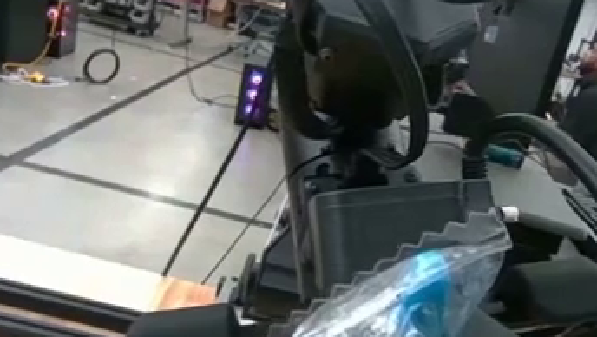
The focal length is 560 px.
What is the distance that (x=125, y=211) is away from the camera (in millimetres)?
2669

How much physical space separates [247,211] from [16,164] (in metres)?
1.142

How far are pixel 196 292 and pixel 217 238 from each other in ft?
6.370

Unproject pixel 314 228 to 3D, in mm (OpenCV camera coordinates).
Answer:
(5, 18, 172)

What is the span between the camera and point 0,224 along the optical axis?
7.699 feet

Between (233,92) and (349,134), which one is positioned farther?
(233,92)

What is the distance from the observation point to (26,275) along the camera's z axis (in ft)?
2.164

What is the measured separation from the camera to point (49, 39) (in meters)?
4.400

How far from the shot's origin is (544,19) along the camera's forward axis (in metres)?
0.838

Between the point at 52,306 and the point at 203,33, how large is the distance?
5348mm

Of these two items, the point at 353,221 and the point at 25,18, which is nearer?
the point at 353,221

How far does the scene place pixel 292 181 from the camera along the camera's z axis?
0.793ft

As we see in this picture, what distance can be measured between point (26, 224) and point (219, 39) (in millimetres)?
3666

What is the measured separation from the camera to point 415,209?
16.4 cm

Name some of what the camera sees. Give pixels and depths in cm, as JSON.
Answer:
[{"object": "blue toothbrush", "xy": [429, 292], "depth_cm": 9.0}]

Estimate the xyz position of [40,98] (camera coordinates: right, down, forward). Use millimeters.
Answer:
(-1661, -449, 3834)

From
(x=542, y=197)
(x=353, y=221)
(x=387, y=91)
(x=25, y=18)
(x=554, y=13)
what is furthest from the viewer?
(x=25, y=18)

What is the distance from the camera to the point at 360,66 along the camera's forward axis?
19.5 centimetres
